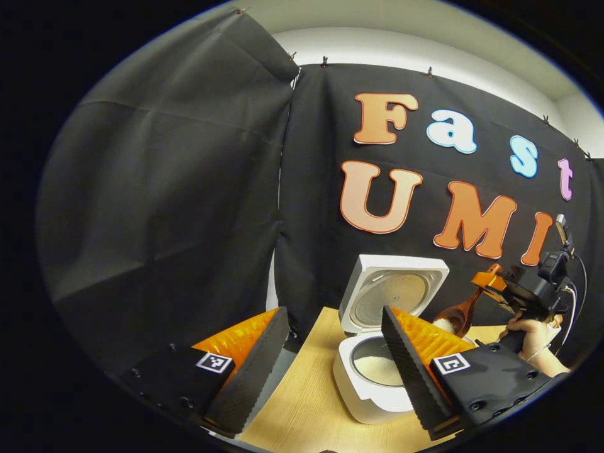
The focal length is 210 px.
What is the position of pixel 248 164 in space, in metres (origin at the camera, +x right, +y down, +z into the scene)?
(-0.193, -0.241, 0.653)

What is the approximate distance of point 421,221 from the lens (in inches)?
26.38

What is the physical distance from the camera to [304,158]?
0.843m

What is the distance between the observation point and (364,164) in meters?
0.737

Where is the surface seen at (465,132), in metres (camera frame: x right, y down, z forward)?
(0.644, -0.456, 0.531)

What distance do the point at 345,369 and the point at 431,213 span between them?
2.187ft

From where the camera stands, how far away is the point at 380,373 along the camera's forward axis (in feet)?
1.219

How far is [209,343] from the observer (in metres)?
0.092

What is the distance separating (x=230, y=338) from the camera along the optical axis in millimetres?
101

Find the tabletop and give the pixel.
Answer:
[303,408]

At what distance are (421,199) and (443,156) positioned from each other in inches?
9.05

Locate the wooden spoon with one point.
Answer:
(459, 309)

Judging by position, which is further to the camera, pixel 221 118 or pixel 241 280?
pixel 241 280

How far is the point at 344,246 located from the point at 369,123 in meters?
0.615

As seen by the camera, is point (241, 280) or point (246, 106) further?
point (241, 280)

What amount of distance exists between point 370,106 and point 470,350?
940mm

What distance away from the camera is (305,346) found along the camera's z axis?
0.546 m

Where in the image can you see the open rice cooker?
(373,371)

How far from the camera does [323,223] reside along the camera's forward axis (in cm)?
88.5

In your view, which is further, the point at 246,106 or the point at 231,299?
the point at 231,299
